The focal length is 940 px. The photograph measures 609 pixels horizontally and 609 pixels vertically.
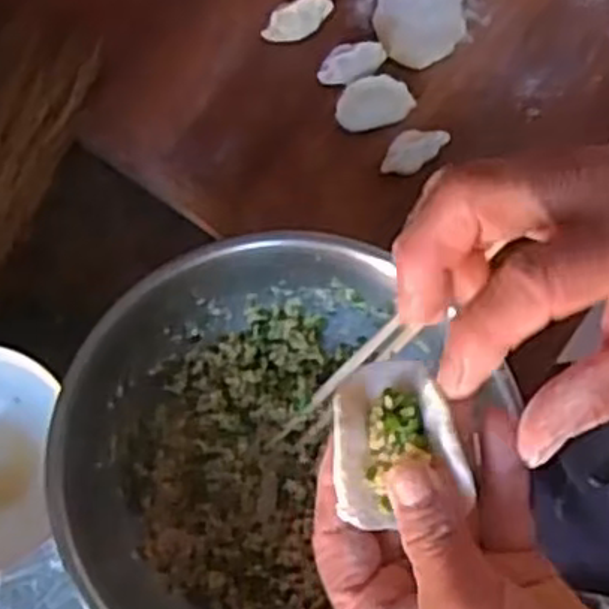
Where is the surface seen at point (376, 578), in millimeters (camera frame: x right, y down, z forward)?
(25, 96, 326)

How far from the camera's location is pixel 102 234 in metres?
0.656

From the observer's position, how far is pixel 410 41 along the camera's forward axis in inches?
26.86

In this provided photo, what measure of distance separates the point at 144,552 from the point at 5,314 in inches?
7.22

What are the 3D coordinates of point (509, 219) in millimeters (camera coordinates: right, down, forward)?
(63, -26, 294)

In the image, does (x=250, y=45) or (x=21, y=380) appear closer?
(x=21, y=380)

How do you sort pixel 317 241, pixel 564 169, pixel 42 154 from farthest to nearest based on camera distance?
pixel 42 154
pixel 317 241
pixel 564 169

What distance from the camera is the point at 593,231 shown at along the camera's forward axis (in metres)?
0.286

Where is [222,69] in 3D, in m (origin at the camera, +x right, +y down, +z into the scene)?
(-0.059, -0.167, 0.680)

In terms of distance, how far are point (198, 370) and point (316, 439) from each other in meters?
0.093

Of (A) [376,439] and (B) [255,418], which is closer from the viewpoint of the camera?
(A) [376,439]

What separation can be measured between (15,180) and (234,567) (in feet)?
0.957

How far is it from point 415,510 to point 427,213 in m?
0.099

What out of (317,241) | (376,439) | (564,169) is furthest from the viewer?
(317,241)

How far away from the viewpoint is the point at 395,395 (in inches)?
13.12

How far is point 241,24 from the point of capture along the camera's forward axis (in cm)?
68.7

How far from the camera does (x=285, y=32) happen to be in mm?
675

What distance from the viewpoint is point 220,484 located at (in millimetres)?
609

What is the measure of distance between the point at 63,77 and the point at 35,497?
28.9 cm

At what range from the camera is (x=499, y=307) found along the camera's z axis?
0.278m

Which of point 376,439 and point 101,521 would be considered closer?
point 376,439

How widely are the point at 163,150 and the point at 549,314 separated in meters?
0.437

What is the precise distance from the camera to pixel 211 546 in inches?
23.96
